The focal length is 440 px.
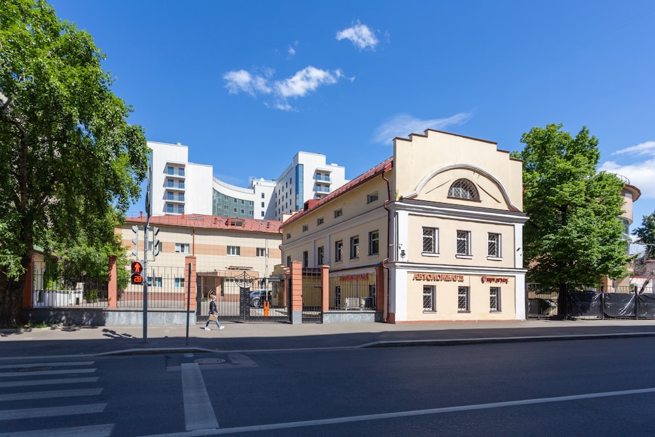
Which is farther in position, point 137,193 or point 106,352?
point 137,193

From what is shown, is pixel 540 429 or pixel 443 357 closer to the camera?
pixel 540 429

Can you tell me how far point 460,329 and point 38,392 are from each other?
52.8 feet

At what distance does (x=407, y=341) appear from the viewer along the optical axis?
1498 centimetres

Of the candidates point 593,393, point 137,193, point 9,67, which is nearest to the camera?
point 593,393

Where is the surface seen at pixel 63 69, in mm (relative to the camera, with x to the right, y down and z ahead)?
(-8186, -4626, 13742)

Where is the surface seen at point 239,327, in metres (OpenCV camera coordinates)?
(-3.70, 4.60, 18.64)

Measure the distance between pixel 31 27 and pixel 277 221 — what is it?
4141 centimetres

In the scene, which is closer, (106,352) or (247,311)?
(106,352)

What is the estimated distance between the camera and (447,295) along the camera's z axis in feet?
75.4

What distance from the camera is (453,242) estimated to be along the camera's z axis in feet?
77.3

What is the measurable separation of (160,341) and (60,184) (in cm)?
772

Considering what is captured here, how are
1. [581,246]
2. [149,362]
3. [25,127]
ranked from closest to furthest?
[149,362] < [25,127] < [581,246]

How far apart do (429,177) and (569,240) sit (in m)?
9.98

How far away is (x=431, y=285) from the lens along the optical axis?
2273 cm

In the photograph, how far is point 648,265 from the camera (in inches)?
1550

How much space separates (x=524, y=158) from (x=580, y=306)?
1015 cm

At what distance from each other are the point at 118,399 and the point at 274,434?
3.02 metres

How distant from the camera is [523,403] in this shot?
261 inches

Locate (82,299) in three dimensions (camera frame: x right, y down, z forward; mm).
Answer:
(-9969, 3301, 18031)

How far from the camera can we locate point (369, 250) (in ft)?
82.0

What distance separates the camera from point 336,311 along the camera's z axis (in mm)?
20859

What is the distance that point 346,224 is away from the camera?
1096 inches
